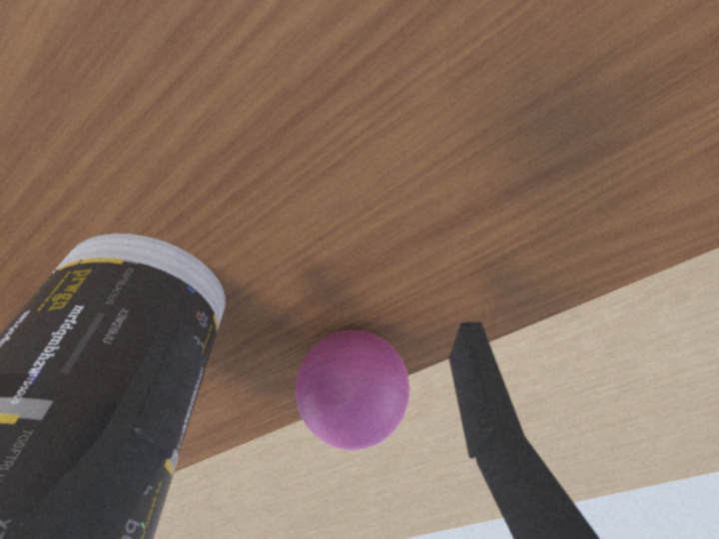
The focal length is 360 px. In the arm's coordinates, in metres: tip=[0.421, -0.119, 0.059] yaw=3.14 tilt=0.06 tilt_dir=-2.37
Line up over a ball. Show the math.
Ball: pixel (353, 389)
Going straight down, the gripper lands at: (329, 221)
Gap right in the image ≈ 0.007 m
Gap up in the image ≈ -0.057 m
Image right, in the arm's axes = (cos(yaw), sin(yaw)) = (cos(3.14), sin(3.14)) = (-1.000, 0.002)
Image up, in the arm's axes = (-sin(yaw), cos(yaw)) = (-0.002, -1.000)
Move = gap right × image right + gap up × image up = 0.007 × (-1.000, 0.002) + (-0.057) × (-0.002, -1.000) = (-0.007, 0.057) m
Goal = tip + move = (0.421, -0.119) + (-0.007, 0.057) = (0.414, -0.062) m
Distance to move = √((-0.007)² + 0.057²) = 0.057 m
Lined up before moving (within 0.02 m)? 0.057 ≥ 0.02, so no
